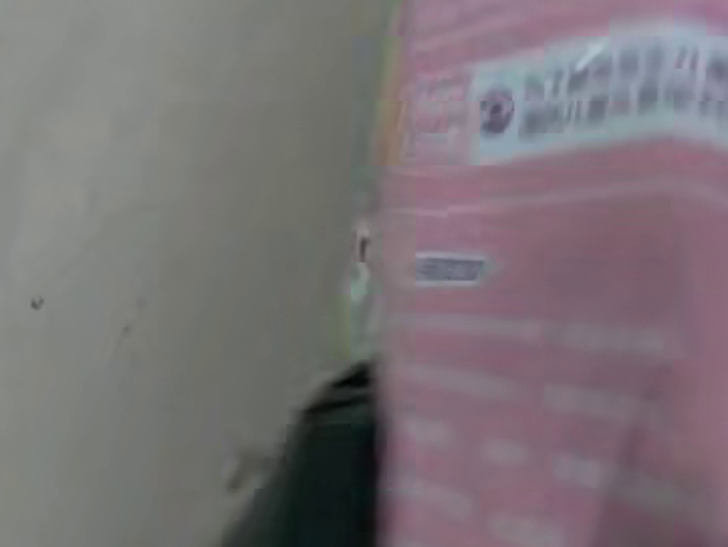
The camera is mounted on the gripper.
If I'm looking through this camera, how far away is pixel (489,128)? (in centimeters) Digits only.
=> 6.8
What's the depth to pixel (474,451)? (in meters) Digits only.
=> 0.061
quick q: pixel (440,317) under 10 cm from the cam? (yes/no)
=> yes
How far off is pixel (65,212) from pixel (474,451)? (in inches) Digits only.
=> 4.1
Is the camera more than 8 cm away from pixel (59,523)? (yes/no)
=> yes
